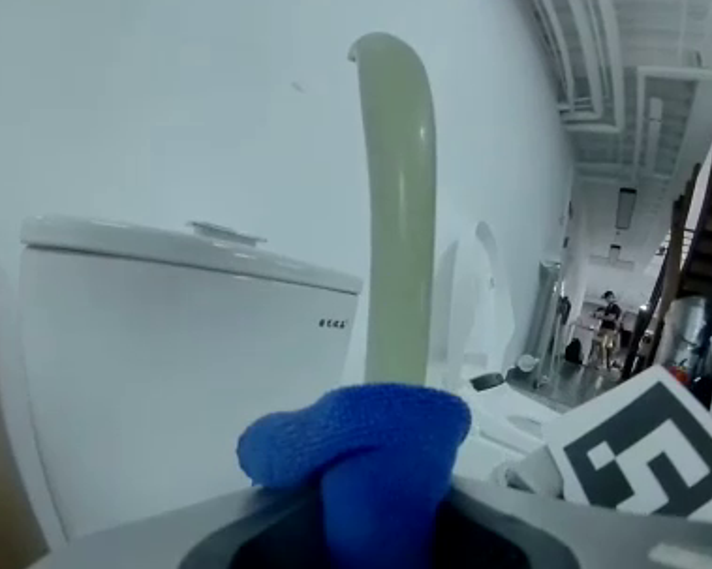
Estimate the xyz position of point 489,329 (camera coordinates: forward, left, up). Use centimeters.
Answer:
(101.8, -51.5, -16.3)

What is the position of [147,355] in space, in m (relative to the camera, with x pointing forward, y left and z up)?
(0.216, 0.187, -0.057)

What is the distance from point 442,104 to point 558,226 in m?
2.176

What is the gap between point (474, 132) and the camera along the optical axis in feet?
3.194

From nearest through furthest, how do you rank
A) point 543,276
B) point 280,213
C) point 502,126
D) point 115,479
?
point 115,479
point 280,213
point 502,126
point 543,276

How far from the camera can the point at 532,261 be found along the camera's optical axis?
180.0cm

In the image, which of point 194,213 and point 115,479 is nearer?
point 115,479

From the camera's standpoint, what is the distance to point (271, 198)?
0.498m

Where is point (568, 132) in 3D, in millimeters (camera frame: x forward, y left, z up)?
(2238, -1985, 1537)

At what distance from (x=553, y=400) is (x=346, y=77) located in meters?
2.308

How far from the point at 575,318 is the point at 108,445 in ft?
22.233

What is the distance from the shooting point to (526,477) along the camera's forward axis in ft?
0.317

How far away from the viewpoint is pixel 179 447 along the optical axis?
239mm

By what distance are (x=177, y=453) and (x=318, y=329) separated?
0.215 metres

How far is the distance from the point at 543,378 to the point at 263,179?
228.6 cm

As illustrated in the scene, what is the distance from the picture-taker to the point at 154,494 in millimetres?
218

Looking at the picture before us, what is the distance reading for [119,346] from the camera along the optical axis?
7.82 inches

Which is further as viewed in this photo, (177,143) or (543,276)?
(543,276)

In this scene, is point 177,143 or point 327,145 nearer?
point 177,143

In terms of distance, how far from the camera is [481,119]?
1007mm

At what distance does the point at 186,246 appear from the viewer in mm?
231

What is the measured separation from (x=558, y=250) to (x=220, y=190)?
89.01 inches

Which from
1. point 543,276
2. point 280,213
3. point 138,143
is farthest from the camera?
point 543,276
